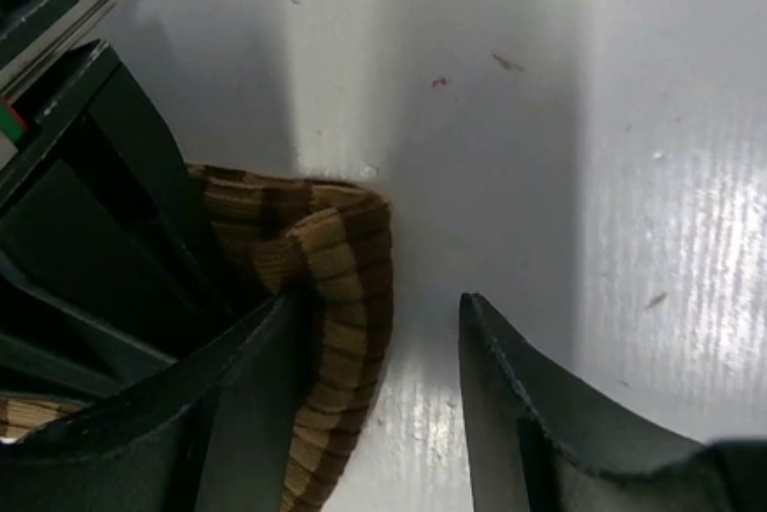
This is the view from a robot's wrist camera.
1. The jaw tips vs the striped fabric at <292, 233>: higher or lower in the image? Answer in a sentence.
In the image, the jaw tips appear lower than the striped fabric at <292, 233>.
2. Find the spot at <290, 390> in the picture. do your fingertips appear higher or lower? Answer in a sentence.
In the picture, the fingertips appear higher than the spot at <290, 390>.
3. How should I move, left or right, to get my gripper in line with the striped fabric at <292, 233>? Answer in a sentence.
Horizontally, the striped fabric at <292, 233> is offset from the gripper to the left.
